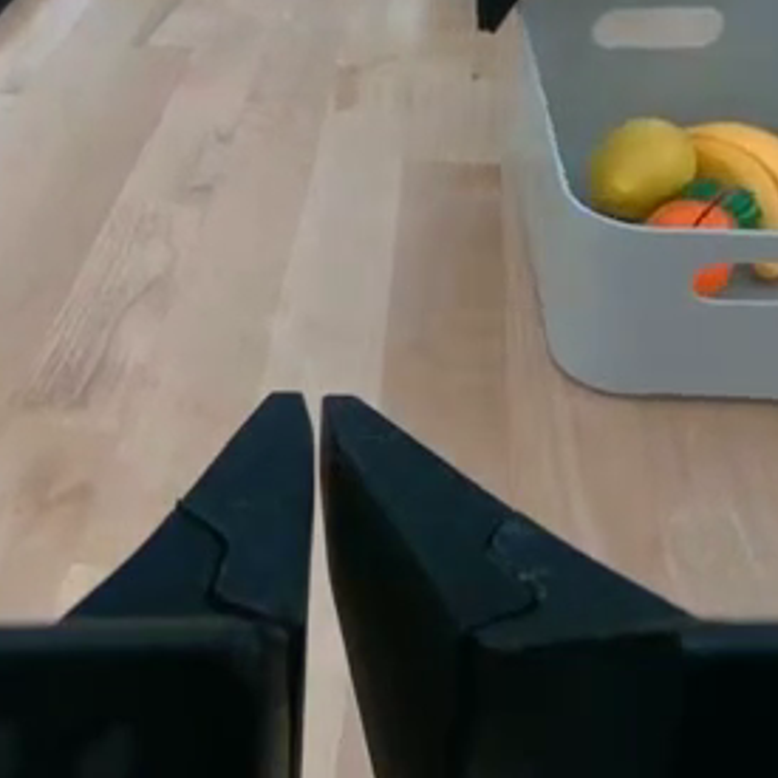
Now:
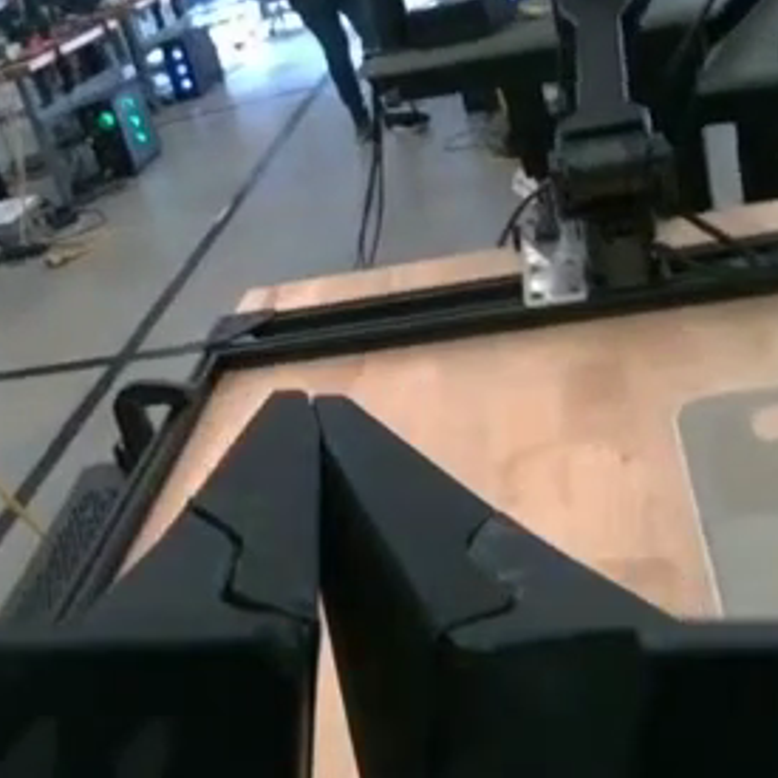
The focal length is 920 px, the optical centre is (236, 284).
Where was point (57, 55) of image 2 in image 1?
out of view
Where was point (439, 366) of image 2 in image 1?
out of view
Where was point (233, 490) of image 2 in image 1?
on the gripper
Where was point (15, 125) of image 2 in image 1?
out of view
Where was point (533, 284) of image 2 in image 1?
out of view
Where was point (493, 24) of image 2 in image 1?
out of view
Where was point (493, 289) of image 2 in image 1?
out of view
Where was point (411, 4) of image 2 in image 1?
out of view
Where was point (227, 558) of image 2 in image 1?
on the gripper
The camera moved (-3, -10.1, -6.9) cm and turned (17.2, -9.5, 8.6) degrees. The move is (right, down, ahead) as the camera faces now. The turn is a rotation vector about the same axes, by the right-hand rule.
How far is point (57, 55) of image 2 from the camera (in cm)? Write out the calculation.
Match in image 1: out of view, so can't triangulate
Depth by eye ≈ 556.5 cm
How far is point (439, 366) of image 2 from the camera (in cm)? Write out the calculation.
Match in image 1: out of view, so can't triangulate
Depth by eye ≈ 77.5 cm
